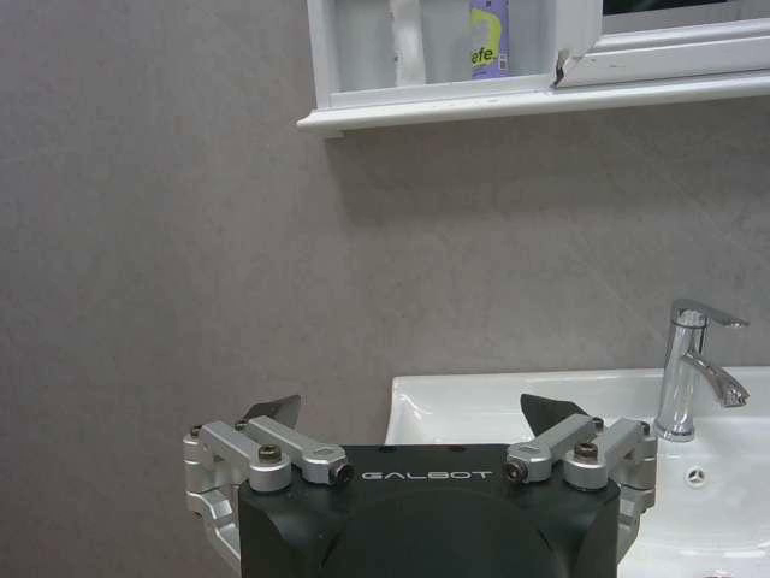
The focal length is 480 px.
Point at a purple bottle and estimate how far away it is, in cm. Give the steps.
Location: (483, 59)
Edges: (472, 39), (508, 39)
Apparent size = 508 - 472 = 36 px
Physical size ≈ 4.2 cm
Distance from the camera = focal length * physical size / apparent size = 480 * 4.2 / 36 = 56.0 cm
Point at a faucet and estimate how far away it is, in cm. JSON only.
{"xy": [691, 316], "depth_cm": 59.2}
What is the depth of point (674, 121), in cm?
62.7
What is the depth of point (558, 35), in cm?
51.6
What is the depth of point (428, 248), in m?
0.701
